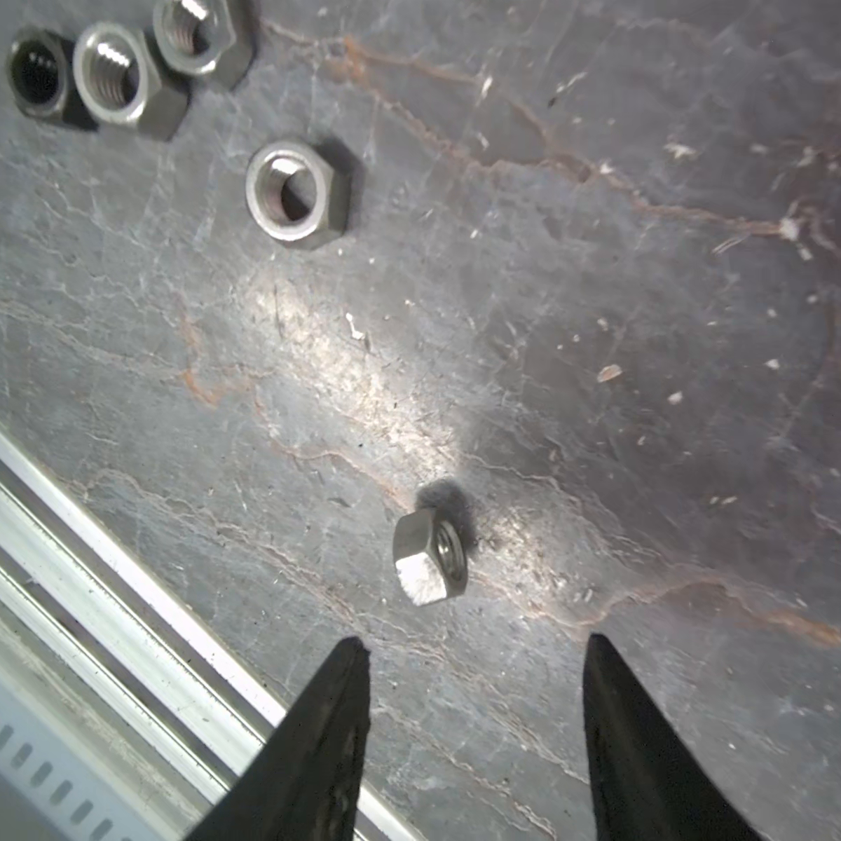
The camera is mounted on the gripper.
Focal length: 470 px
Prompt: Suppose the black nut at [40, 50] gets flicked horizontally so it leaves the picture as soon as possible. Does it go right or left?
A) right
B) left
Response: B

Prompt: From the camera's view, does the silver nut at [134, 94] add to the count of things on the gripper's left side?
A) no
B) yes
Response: B

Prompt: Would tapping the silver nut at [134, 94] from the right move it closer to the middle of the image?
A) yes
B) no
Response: B

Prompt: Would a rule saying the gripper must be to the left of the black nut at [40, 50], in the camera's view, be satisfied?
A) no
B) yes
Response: A

